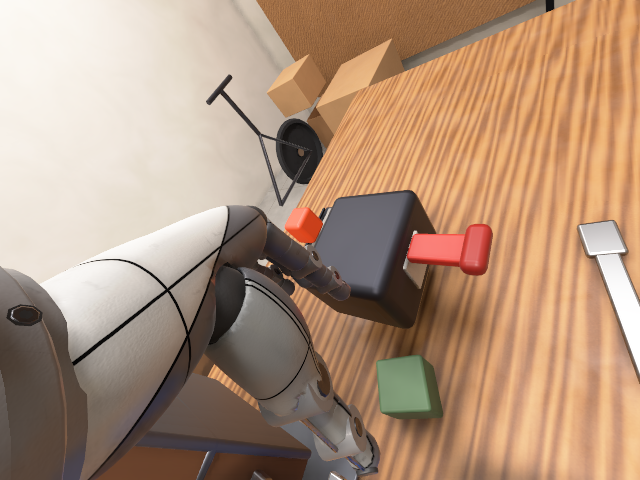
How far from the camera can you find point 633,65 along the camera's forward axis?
15.87 inches

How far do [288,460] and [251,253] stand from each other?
0.216 meters

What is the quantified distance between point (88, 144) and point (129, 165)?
0.223m

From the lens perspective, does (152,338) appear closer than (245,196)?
Yes

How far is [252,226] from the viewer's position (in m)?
0.115

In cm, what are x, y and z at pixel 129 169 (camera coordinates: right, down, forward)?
(-124.6, -46.1, 179.4)

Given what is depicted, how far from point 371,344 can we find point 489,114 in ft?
1.542

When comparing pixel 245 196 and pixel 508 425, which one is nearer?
pixel 508 425

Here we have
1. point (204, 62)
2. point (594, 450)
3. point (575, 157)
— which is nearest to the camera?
point (594, 450)

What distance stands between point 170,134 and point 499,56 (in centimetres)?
204.5

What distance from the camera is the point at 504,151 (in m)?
0.448

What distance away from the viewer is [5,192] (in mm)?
1403

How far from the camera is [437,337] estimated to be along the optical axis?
1.143ft

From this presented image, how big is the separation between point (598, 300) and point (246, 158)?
2.479 metres

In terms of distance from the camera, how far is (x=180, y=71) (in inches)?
79.30

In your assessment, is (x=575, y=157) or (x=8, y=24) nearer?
(x=575, y=157)

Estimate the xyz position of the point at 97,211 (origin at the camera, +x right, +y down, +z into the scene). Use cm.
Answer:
(-136.1, -17.4, 167.7)

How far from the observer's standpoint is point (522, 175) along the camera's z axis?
1.332 ft

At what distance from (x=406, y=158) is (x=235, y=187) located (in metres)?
2.024

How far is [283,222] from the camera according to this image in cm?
214.5

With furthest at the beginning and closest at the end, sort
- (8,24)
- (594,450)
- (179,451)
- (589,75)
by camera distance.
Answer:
1. (8,24)
2. (589,75)
3. (594,450)
4. (179,451)

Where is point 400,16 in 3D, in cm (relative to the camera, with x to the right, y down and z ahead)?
(54.5, -151.4, 185.8)

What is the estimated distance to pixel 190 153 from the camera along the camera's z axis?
6.820 feet
